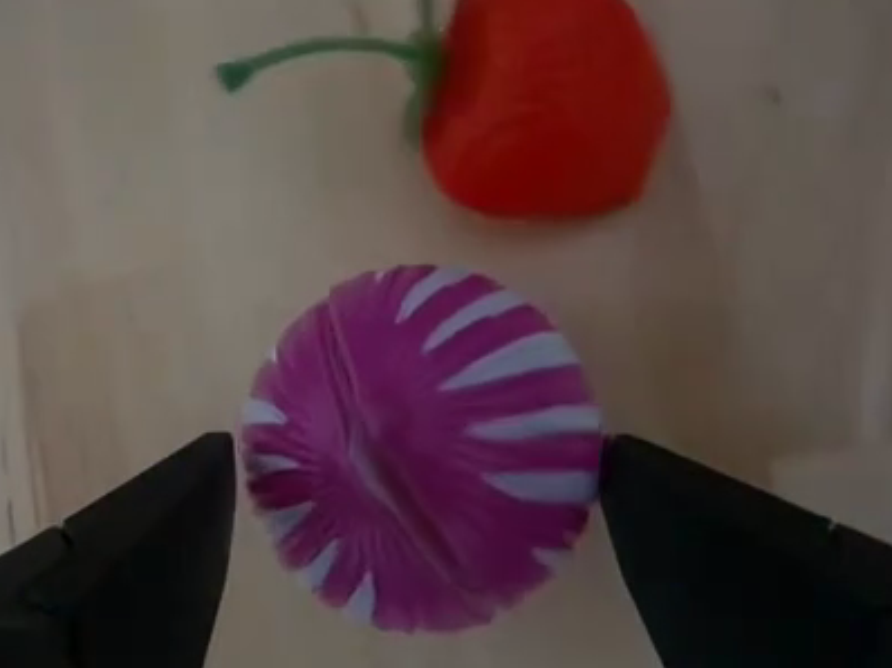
Per the end effector's camera, does it need to go up or down to point at the strawberry at [545, 84]?
A. up
B. down
Answer: A
Is the gripper going to be short of the strawberry at [545, 84] even after moving 3cm in the direction it points?
A. Yes
B. No
Answer: B
If I want the jaws centered on the purple striped ball at [422, 447] vertically in the wrist view, how far up or down do I go (cm)? A rough figure will do.
Answer: up by 1cm
